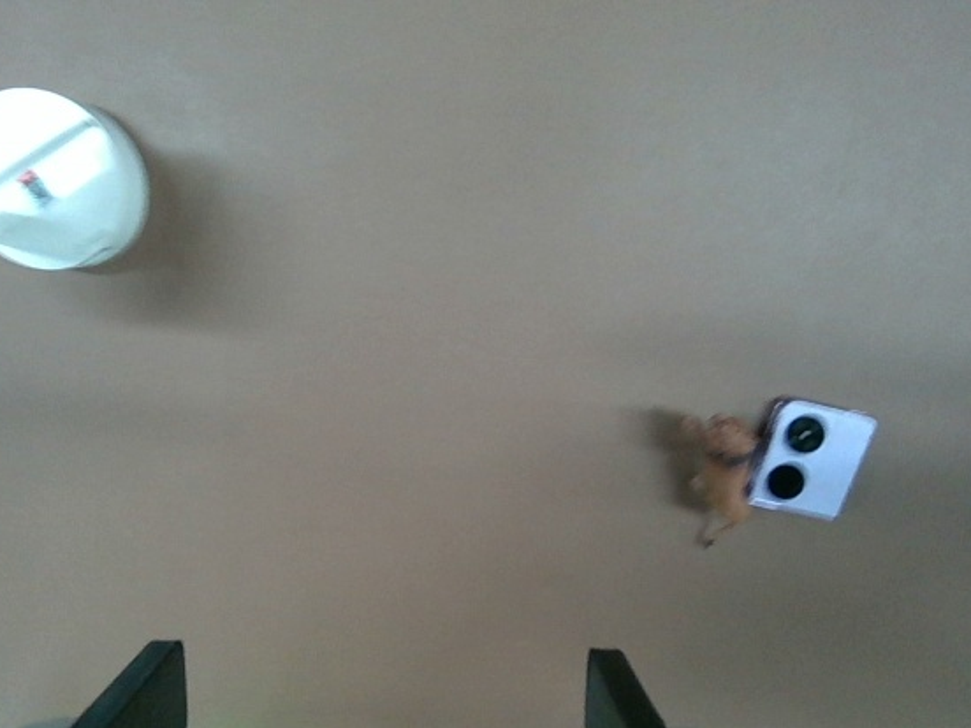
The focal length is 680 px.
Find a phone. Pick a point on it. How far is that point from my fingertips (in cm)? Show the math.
Where the fingertips would meet: at (386, 687), depth ≈ 16.4 cm
Phone: at (813, 444), depth ≈ 50.9 cm
Forward = object depth − fingertip depth = 50.9 − 16.4 = 34.5 cm
Right of the fingertips ≈ 29.9 cm
Down from the fingertips ≈ -5.1 cm
Straight-line distance = √(forward² + right² + down²) = √(34.5² + 29.9² + (-5.1)²) = 45.9 cm
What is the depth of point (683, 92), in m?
0.46
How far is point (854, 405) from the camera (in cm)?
52.3
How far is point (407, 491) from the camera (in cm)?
55.4
